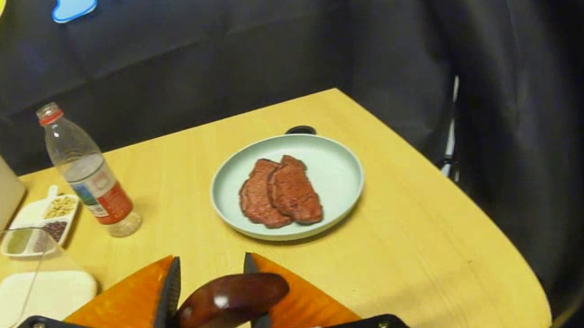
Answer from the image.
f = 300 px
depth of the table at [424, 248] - 28.7 cm.
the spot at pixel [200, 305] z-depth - 8.9 cm.
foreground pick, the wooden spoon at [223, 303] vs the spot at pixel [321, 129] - The wooden spoon at [223, 303].
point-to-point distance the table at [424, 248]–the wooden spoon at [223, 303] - 27.0 cm.
